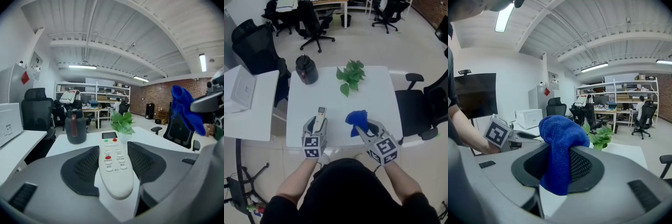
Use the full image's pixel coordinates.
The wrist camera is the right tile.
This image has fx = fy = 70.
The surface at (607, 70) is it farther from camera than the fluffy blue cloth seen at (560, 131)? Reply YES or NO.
YES
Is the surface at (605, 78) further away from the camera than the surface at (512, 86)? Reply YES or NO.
YES
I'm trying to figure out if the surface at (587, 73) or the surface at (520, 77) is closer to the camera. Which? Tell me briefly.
The surface at (520, 77) is closer.
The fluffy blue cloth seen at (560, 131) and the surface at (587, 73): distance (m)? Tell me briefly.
About 4.22 m, straight-line.
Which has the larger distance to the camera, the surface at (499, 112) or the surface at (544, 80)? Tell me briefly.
The more distant is the surface at (544, 80).
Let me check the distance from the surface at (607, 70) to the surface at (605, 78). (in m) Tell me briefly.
Straight line: 1.20 m.
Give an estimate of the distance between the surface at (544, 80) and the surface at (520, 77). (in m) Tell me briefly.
Best guess: 0.76 m.
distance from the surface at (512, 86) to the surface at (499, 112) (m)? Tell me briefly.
0.70 m
